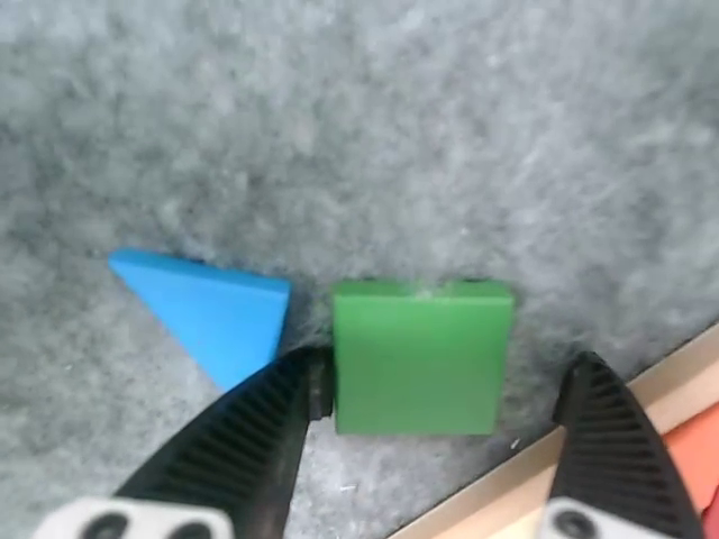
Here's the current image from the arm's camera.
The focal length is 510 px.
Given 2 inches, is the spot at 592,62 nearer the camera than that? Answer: No
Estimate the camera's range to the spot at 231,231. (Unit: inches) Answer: About 4 inches.
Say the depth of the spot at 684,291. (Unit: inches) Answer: It's 4 inches away.
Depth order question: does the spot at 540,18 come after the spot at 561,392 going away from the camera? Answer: No
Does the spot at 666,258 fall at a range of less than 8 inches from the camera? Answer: Yes
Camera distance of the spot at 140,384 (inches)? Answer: Estimated at 5 inches.
